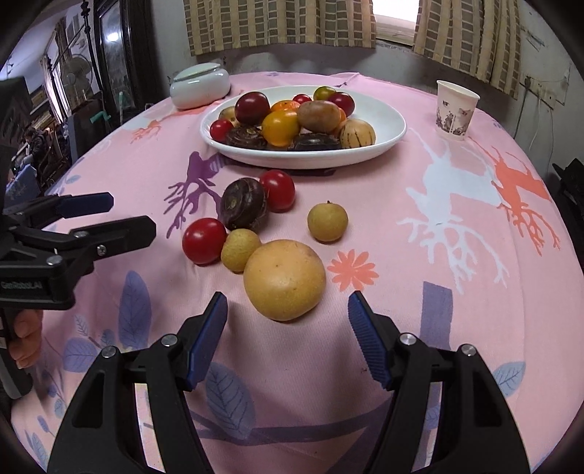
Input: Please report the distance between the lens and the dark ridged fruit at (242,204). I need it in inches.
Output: 5.8
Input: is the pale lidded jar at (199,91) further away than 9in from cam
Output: yes
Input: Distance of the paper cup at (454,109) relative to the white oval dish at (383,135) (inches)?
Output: 5.4
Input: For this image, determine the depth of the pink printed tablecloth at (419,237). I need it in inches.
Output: 5.9
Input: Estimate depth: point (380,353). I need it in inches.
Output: 2.8
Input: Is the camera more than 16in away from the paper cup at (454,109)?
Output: no
